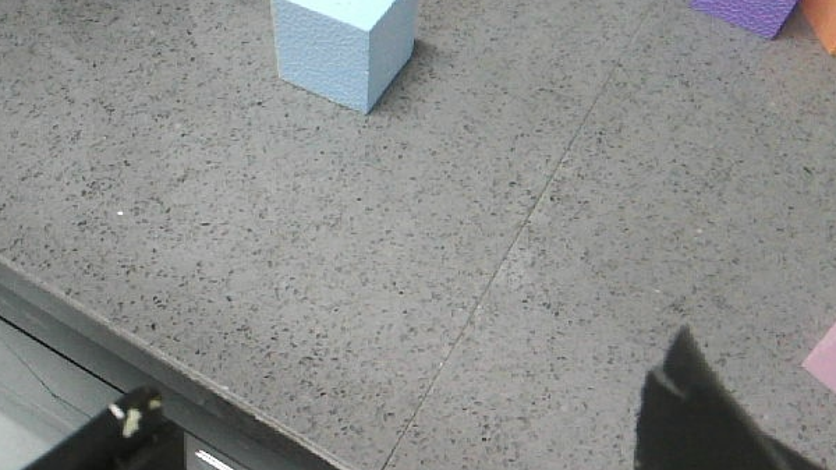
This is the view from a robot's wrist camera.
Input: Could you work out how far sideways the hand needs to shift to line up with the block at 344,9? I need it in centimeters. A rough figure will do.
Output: Roughly 3 cm left.
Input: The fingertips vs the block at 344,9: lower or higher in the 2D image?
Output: The fingertips are lower in the 2D image.
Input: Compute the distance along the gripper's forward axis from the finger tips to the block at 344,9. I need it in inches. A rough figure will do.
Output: Roughly 11 in.
